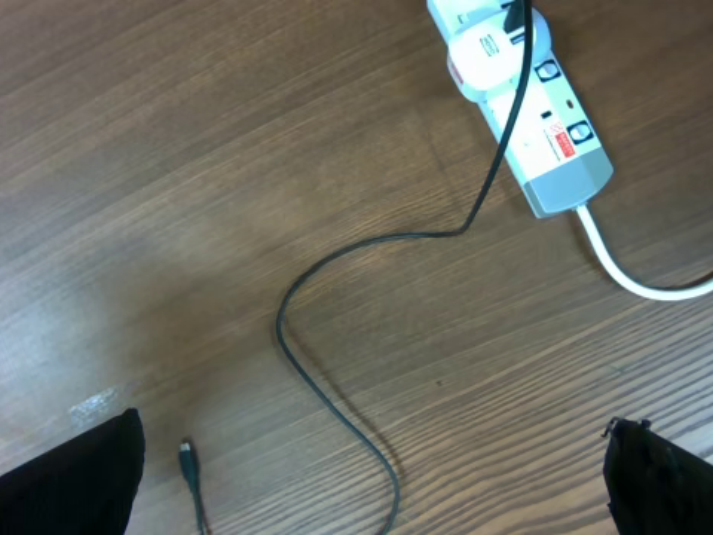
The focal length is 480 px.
[request] Range to the spot at (529, 500)? Tell me briefly.
[reply] It's 37.3 cm away.
[request] What is the Euclidean distance between the spot at (337, 237) and the spot at (569, 367)? Tell me briefly.
[reply] My estimate is 21.3 cm.
[request] The spot at (569, 367) — depth? Tell me briefly.
[reply] I'd estimate 37.4 cm.
[request] How far does the camera sit from the spot at (557, 237)? Tell me briefly.
[reply] I'd say 37.9 cm.
[request] please estimate depth for the spot at (266, 504)
Tell me briefly.
[reply] The spot at (266, 504) sits about 39.6 cm away.
[request] what is distance of the spot at (167, 26) to the camera
Tell me briefly.
[reply] The spot at (167, 26) sits about 42.5 cm away.
